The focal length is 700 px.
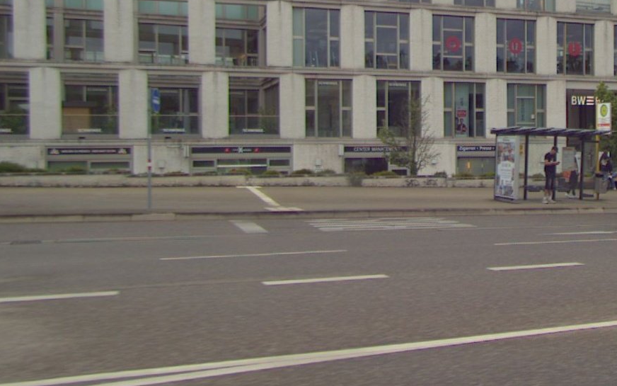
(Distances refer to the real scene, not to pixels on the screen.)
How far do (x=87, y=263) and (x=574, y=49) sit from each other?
130 ft

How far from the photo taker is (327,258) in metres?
10.4

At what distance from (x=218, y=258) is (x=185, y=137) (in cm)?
3023

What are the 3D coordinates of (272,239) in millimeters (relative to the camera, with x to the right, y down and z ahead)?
(-619, 839, 13567)

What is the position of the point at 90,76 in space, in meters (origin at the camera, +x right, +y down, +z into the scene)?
(-13.27, -7.07, 46.76)

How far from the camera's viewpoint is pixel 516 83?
142 ft

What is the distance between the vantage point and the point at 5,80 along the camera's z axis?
4606 centimetres

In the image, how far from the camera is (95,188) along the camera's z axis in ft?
78.1

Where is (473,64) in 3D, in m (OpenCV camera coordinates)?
(10.18, -7.67, 42.06)

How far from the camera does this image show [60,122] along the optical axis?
42481 mm

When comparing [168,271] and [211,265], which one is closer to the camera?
[168,271]

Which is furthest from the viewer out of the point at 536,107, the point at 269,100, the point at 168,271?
the point at 269,100

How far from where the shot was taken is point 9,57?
38.9 meters

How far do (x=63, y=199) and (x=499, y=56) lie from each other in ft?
99.3

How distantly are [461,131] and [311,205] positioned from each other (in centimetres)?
2535

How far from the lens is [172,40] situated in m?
55.7

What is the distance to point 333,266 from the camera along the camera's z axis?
31.1 ft

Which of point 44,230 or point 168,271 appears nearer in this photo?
point 168,271

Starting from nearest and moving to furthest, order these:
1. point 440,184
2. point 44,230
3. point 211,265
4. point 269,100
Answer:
point 211,265
point 44,230
point 440,184
point 269,100

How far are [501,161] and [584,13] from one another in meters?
25.1

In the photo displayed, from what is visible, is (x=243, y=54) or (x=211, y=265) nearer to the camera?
(x=211, y=265)

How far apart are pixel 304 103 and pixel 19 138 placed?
14.6 m

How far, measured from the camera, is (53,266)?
33.9 feet
